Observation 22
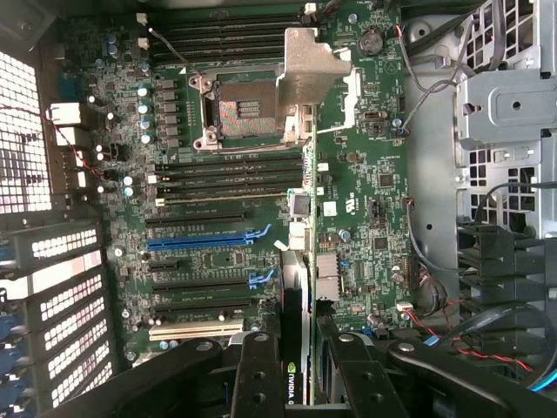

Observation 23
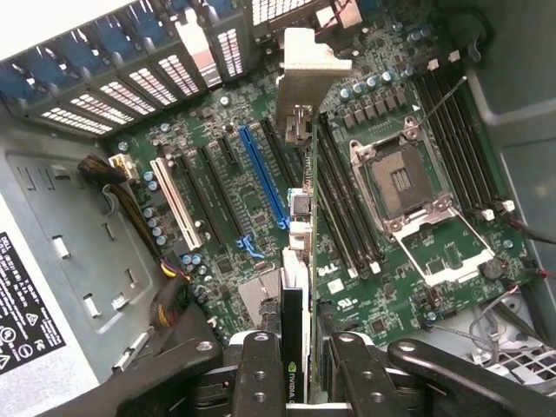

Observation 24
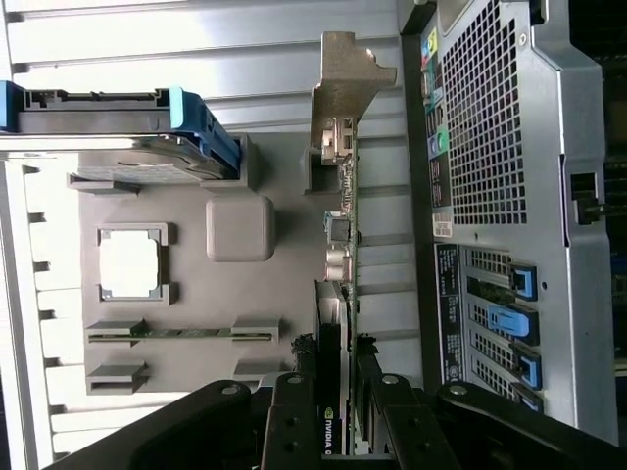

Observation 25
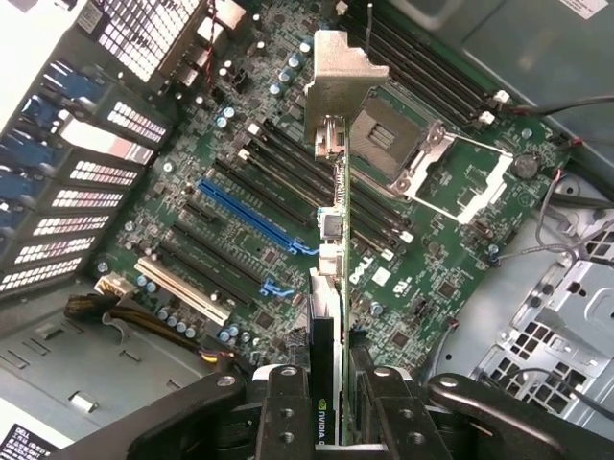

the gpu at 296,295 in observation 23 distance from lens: 13.6 centimetres
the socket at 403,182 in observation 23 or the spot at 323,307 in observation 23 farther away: the socket at 403,182 in observation 23
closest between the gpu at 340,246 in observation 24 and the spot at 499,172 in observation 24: the gpu at 340,246 in observation 24
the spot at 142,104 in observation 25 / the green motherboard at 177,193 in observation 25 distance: 8.5 centimetres
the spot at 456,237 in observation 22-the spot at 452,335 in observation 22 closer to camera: the spot at 452,335 in observation 22
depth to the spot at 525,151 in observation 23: 28.6 centimetres
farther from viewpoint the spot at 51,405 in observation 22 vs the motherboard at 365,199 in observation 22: the motherboard at 365,199 in observation 22
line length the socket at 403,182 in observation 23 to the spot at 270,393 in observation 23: 27.8 centimetres
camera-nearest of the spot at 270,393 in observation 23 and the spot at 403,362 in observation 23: the spot at 270,393 in observation 23
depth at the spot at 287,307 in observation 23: 13.4 centimetres
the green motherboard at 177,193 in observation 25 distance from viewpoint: 31.2 centimetres
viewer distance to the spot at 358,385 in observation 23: 8.1 centimetres
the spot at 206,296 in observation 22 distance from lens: 32.1 centimetres
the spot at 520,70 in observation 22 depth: 23.5 centimetres
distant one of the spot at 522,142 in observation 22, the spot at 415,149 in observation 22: the spot at 415,149 in observation 22
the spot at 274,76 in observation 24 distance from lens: 30.9 centimetres
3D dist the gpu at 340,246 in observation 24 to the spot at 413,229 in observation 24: 15.8 centimetres
